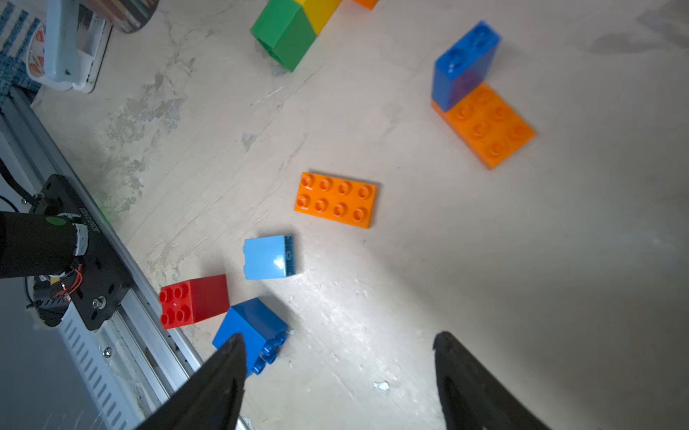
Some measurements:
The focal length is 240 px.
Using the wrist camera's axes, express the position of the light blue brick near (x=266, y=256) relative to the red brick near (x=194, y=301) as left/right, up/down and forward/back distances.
5.5 centimetres right, 3.2 centimetres up and 0.7 centimetres forward
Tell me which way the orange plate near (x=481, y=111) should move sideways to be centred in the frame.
left
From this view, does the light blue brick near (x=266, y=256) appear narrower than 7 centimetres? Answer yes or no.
yes
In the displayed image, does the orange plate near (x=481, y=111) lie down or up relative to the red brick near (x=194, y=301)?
up
